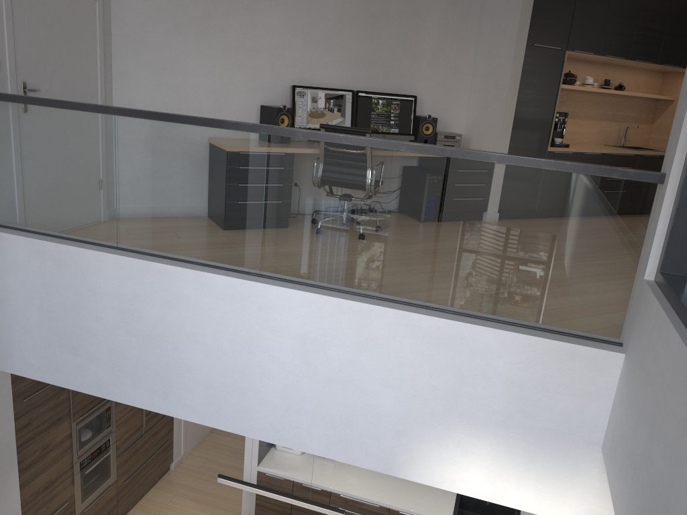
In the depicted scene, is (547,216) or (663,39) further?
(663,39)

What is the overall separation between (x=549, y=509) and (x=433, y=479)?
0.65 m

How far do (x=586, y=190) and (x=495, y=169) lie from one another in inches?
17.6

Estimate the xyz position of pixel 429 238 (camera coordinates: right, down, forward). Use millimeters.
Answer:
(468, -104, 3229)

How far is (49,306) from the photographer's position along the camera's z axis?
4.00 meters

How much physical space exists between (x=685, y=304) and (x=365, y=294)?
64.1 inches

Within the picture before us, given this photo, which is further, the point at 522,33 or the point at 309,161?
the point at 522,33

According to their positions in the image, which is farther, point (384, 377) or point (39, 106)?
point (39, 106)

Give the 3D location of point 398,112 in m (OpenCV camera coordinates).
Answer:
(0.57, -1.52, 6.23)

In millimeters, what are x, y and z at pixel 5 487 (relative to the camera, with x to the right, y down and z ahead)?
(-2631, 1790, 4634)

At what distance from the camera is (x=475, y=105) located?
22.0 feet

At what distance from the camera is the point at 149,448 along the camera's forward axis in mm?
6615

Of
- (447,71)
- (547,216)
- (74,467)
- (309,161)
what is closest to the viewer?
(547,216)

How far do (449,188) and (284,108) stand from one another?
2810 mm

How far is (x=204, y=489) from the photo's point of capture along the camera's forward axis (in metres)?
6.95

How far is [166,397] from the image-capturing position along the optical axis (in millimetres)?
3909

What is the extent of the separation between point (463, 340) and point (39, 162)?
114 inches

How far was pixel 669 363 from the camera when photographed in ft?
7.34

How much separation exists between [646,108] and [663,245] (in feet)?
21.1

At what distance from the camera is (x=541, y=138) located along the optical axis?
6698mm

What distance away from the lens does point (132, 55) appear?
5.03 meters

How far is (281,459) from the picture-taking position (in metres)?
6.26

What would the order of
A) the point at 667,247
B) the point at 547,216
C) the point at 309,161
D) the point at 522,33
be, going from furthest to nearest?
the point at 522,33 → the point at 309,161 → the point at 547,216 → the point at 667,247
